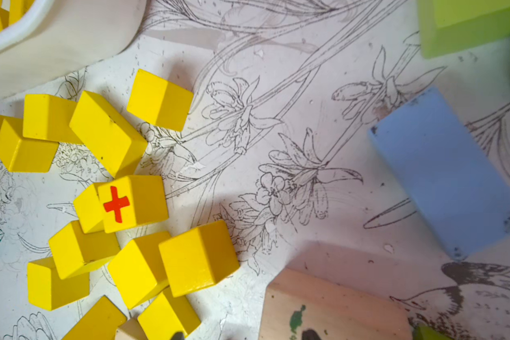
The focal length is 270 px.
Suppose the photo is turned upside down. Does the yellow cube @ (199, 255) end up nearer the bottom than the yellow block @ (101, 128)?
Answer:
No
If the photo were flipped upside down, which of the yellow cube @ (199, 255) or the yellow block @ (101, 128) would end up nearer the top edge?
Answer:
The yellow cube
